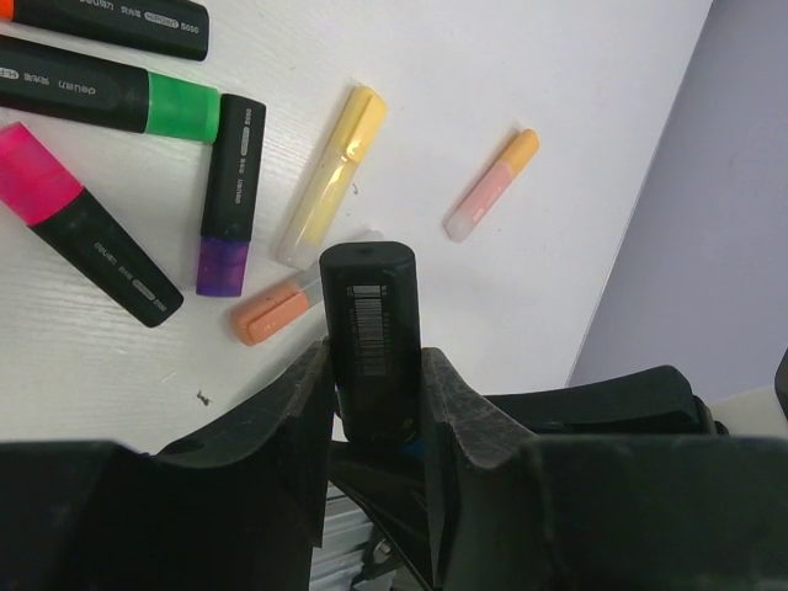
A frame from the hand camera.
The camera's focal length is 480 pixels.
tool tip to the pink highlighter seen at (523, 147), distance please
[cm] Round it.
32cm

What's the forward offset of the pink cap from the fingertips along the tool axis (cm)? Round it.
7cm

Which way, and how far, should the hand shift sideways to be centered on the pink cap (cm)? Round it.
14cm to the left

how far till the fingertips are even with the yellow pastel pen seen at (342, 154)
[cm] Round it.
17cm

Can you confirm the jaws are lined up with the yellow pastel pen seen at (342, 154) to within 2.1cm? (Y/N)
N

